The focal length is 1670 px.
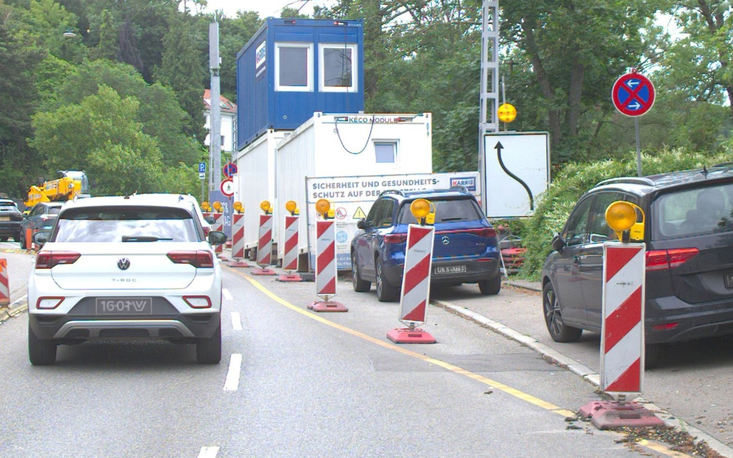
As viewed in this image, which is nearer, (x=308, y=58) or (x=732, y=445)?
(x=732, y=445)

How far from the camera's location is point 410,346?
1735 cm

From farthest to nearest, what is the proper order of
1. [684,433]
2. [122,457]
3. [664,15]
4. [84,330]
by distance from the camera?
[664,15], [84,330], [684,433], [122,457]

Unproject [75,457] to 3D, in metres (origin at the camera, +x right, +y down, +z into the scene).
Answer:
(-1.76, 1.37, 10.06)

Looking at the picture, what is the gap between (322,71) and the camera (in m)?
41.7

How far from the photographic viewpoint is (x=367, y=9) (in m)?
46.7

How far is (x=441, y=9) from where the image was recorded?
1789 inches

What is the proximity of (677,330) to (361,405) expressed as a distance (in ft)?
9.40

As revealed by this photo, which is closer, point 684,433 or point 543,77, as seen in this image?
point 684,433

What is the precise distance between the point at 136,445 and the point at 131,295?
392cm

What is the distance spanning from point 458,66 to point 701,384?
2597cm

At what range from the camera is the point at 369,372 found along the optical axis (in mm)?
14936

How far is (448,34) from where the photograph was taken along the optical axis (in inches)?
1662

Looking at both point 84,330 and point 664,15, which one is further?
point 664,15

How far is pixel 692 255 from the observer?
45.4 ft

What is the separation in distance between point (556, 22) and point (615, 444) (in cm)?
2999

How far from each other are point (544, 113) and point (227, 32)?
3353 cm

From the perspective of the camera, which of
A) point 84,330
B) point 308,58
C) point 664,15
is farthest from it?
point 308,58

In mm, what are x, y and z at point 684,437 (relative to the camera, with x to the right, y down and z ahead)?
(2072, 1349, 10938)

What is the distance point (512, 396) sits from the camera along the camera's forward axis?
13195 mm

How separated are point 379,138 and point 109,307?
20236mm

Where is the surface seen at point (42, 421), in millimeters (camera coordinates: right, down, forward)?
(-2258, 1332, 11561)

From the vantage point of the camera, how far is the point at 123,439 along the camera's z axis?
10.7m
